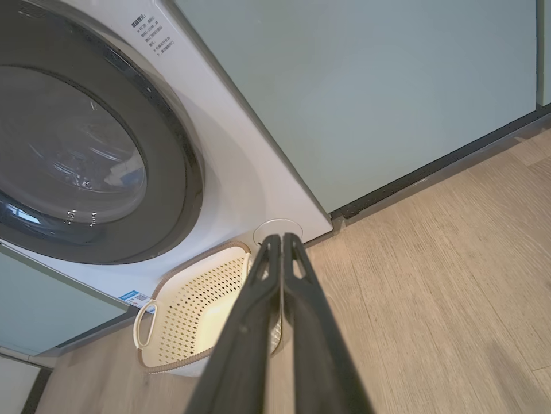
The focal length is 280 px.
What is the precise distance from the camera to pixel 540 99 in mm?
438

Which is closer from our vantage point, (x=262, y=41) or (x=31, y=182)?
(x=262, y=41)

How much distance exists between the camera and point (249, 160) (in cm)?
46.2

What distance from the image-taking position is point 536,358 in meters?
0.33

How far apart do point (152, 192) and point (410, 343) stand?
470 mm

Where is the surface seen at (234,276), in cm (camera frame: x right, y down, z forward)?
(-9.6, 16.2, 64.6)

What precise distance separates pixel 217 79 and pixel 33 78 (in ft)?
0.76

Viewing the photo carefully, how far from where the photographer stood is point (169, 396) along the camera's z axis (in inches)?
24.38

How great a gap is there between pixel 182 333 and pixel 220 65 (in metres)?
0.56

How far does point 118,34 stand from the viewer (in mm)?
326

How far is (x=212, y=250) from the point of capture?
2.001 feet

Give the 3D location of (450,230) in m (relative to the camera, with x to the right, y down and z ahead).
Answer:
(0.318, 0.043, 0.496)

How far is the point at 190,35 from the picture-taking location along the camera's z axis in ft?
1.10

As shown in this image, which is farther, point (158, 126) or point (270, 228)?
point (270, 228)

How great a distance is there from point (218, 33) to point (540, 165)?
579mm

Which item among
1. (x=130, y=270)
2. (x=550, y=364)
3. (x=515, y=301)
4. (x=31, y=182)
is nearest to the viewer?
(x=550, y=364)

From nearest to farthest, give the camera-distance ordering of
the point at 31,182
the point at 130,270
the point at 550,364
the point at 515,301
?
the point at 550,364
the point at 515,301
the point at 31,182
the point at 130,270

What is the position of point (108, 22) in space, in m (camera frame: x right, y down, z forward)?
(-0.194, -0.213, 0.316)

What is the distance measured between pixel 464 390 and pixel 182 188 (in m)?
0.48

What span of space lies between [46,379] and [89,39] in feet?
4.12

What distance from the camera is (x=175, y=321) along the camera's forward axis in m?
0.64

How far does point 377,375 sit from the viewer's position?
41.5 cm

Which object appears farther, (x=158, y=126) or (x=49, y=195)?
(x=49, y=195)
